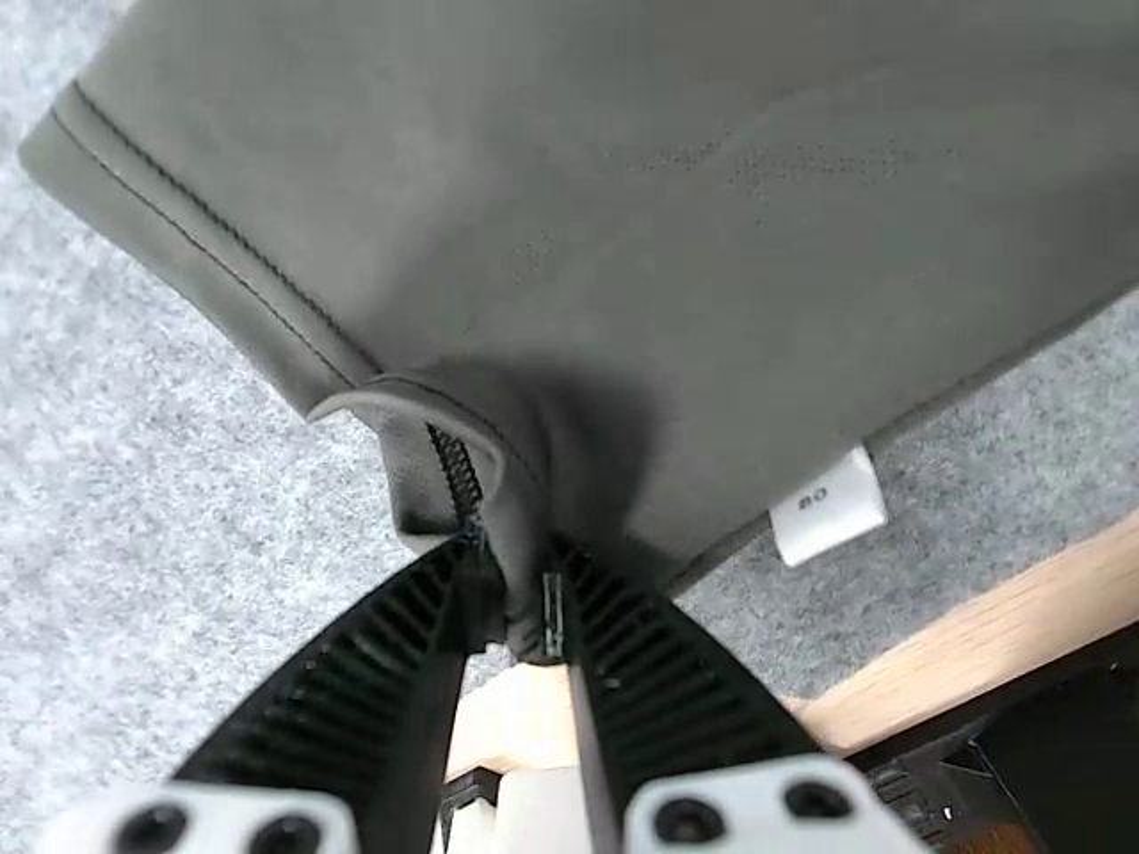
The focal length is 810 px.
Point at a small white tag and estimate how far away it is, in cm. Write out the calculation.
Pixel: (824, 509)
Opposite edges: (812, 480), (842, 543)
Size in the image = √((842 − 812)² + (543 − 480)²) = 70 px
True size ≈ 1.6 cm
Distance = focal length × true size / size in the image = 810 × 1.6 / 70 = 18.5 cm
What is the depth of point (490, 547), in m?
0.129
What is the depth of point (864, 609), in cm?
21.0
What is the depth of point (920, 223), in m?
0.165
